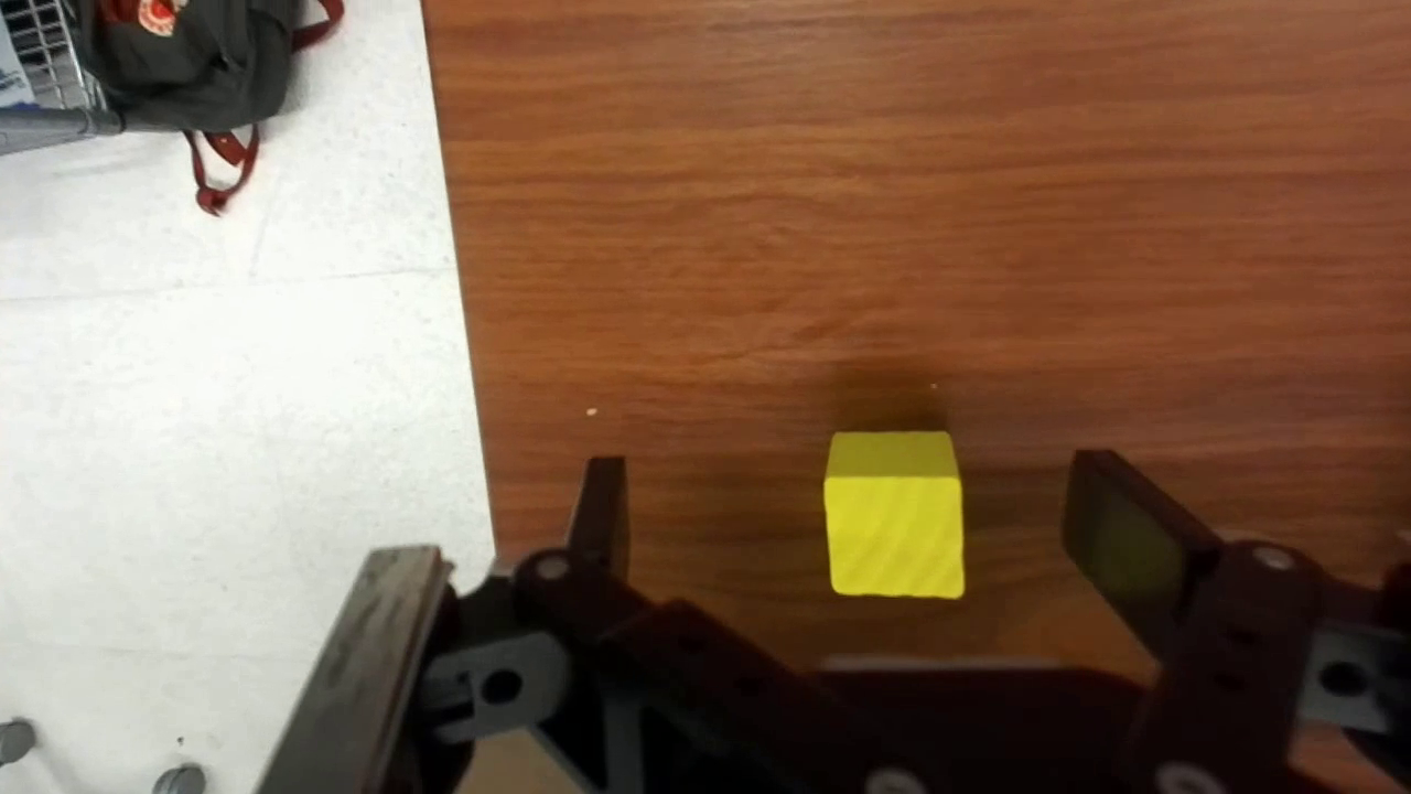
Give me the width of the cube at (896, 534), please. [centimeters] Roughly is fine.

3 centimeters

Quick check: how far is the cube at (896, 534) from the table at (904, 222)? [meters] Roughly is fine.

Around 0.08 meters.

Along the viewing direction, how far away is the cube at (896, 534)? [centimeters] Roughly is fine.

18 centimeters from the camera.

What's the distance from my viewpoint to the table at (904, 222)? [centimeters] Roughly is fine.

About 20 centimeters.

